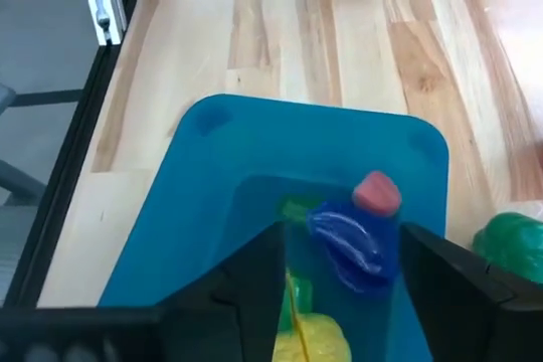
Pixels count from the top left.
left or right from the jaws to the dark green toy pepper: right
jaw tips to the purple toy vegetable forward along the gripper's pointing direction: 50 mm
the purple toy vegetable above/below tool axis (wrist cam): 35 mm down
